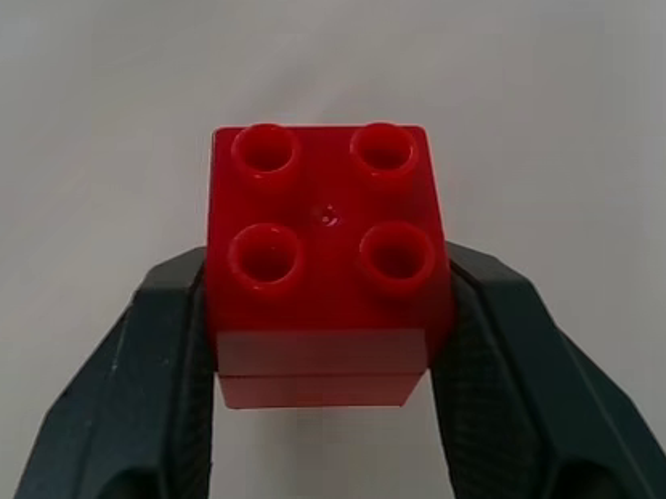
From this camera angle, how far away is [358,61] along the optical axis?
0.162m

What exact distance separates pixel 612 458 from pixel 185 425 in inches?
1.58

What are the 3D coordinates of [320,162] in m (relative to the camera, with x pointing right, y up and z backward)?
(-0.002, 0.012, -0.085)

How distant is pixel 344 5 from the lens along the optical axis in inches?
6.78

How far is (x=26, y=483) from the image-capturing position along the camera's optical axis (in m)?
0.057

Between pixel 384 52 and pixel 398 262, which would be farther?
pixel 384 52

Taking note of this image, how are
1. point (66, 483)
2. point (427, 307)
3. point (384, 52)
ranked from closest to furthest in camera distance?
point (66, 483)
point (427, 307)
point (384, 52)

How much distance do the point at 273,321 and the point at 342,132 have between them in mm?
29

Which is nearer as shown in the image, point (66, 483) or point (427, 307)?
point (66, 483)

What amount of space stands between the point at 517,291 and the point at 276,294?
0.028 metres

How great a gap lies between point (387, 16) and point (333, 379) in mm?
115

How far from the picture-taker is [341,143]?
0.086 metres

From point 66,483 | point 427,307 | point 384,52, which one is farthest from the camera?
point 384,52

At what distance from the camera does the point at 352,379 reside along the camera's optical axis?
0.297ft

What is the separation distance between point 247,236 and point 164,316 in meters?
0.014

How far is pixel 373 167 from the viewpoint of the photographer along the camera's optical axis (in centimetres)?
8.3

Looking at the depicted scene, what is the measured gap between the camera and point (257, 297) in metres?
0.075

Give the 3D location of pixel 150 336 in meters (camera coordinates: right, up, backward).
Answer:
(-0.019, -0.009, -0.067)

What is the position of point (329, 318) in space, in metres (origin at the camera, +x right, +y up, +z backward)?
(0.000, -0.008, -0.076)

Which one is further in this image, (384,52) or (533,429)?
(384,52)

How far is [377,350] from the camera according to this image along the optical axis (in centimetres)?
8.2

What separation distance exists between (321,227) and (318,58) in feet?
0.307

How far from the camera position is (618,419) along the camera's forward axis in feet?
0.208
